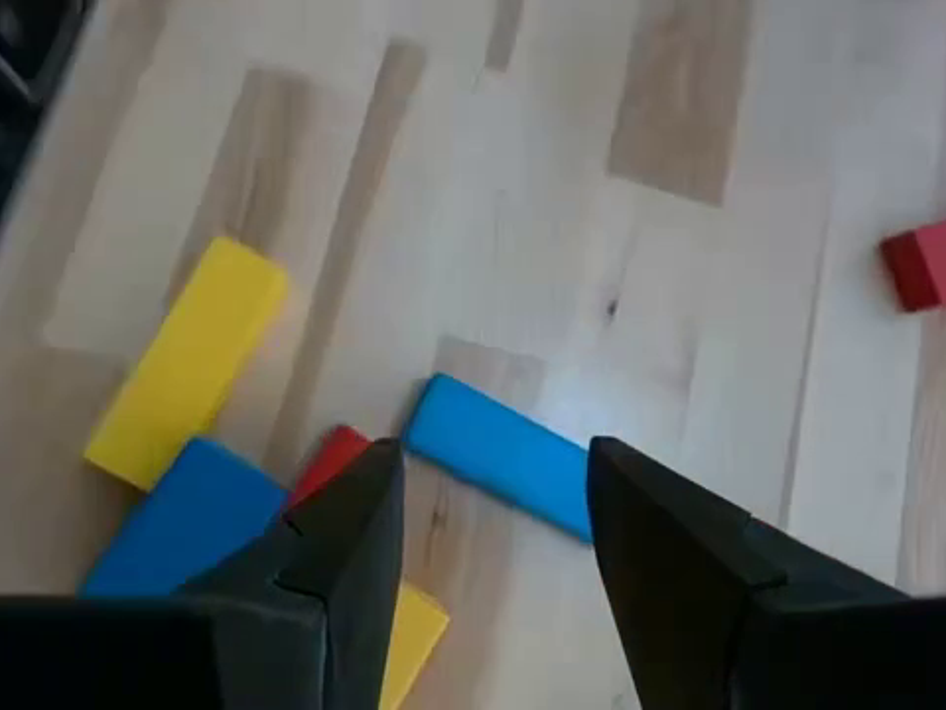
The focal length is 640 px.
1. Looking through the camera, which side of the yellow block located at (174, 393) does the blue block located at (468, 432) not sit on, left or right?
Left
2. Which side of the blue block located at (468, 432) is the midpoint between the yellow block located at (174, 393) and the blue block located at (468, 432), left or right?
Left
